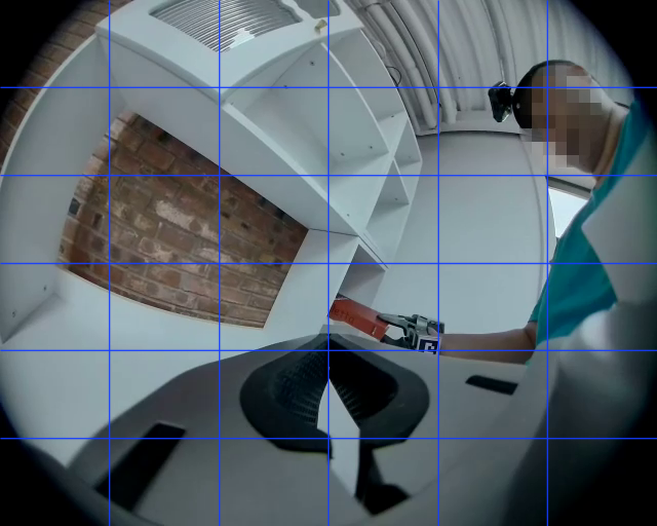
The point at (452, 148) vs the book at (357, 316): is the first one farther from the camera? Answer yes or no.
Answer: yes
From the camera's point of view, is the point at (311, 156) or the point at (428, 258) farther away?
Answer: the point at (428, 258)
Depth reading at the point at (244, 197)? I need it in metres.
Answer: 0.456 metres
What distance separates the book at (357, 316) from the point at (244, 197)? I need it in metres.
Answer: 0.506 metres
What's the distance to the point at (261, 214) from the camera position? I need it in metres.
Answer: 0.510 metres
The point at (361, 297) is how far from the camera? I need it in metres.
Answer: 0.637 metres
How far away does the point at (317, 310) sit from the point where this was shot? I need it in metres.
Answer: 0.417 metres
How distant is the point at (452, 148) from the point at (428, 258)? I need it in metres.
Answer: 1.064 metres
